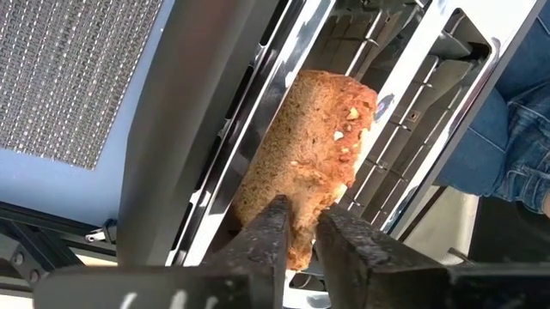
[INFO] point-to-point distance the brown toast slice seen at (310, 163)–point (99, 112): 195 millimetres
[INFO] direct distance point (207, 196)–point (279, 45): 53 millimetres
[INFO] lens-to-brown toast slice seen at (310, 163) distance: 95 millimetres
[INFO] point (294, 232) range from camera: 96 millimetres
